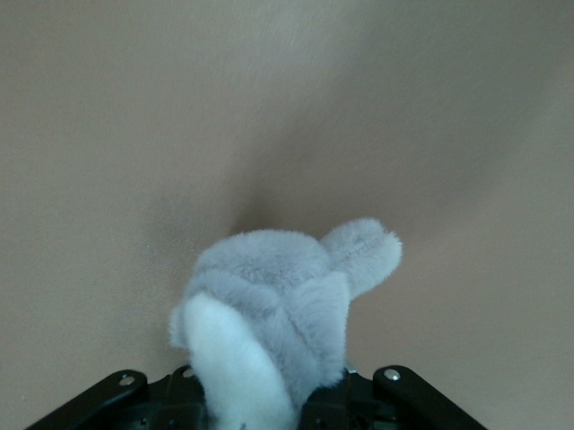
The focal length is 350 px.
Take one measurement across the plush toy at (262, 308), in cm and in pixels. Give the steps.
Actual size ≈ 5.8 cm
Edge pixels: (194, 275), (344, 349)
Apparent size = √((344 - 194)² + (349 - 275)²) = 167 px
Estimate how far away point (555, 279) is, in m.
0.197
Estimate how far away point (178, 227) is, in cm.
18.5
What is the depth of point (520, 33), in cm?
16.4
